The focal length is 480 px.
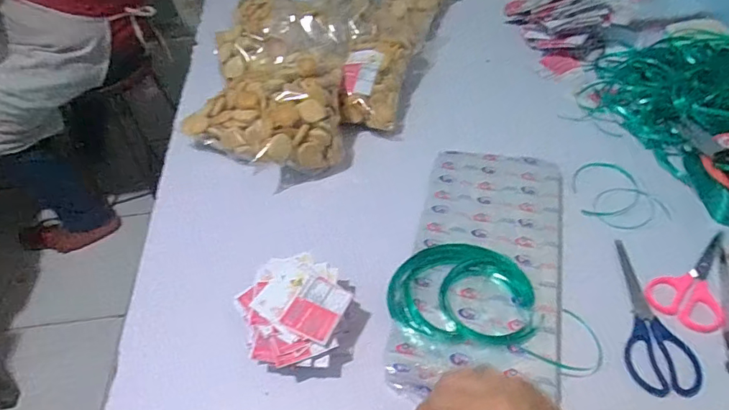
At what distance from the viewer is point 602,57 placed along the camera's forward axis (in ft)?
2.655

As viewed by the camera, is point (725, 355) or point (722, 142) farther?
point (722, 142)

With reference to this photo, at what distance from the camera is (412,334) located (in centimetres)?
47.1

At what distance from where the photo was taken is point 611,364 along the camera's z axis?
0.457m

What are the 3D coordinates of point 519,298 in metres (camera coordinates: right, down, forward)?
(0.155, 0.094, 0.485)

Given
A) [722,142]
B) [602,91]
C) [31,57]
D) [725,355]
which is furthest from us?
[31,57]

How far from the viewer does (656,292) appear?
0.505m

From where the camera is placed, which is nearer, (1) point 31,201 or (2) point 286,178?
(2) point 286,178

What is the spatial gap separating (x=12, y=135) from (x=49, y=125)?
0.316ft

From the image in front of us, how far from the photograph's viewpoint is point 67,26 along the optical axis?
1146mm

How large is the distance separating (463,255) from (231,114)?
1.240ft

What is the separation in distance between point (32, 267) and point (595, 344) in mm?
1698

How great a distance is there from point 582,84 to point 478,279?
1.444 ft

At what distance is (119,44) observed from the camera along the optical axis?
1.316m

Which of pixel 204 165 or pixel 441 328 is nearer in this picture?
pixel 441 328

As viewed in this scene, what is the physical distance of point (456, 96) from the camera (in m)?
0.779

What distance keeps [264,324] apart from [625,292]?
1.220ft

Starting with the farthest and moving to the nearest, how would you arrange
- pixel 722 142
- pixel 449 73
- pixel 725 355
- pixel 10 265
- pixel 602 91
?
pixel 10 265 → pixel 449 73 → pixel 602 91 → pixel 722 142 → pixel 725 355

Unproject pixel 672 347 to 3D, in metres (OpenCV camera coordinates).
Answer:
(0.295, 0.137, 0.464)

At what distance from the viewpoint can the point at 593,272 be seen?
1.692 ft

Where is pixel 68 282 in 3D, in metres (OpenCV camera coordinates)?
(-0.988, 0.258, 1.617)

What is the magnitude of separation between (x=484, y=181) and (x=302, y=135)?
0.240 metres

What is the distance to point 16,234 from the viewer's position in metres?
1.547
